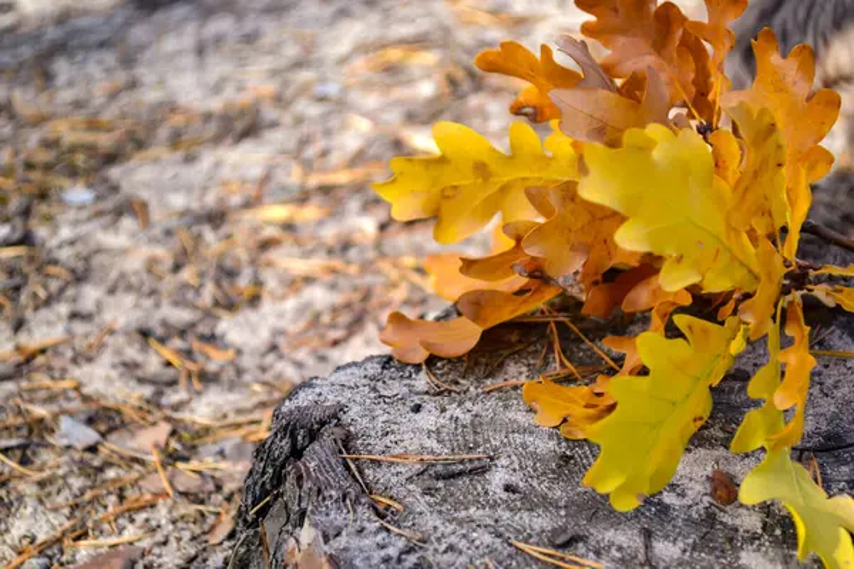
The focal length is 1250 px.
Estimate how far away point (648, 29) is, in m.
0.49
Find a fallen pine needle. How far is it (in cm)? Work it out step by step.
Pixel: (416, 458)
Endpoints: (339, 455), (491, 457)
Span in pixels = √((491 − 339)² + (457 − 455)²) = 152 px
True span ≈ 5.7 cm
Depth = focal length × true span / span in pixels = 1250 × 5.7 / 152 = 46.9 cm
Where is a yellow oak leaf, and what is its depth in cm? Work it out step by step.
Pixel: (792, 120)
Endpoints: (769, 29), (794, 253)
Span in pixels = √((794 − 769)² + (253 − 29)²) = 225 px
True span ≈ 8.3 cm
Depth = focal length × true span / span in pixels = 1250 × 8.3 / 225 = 46.1 cm
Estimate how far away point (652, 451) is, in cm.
41.2
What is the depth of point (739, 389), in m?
0.49
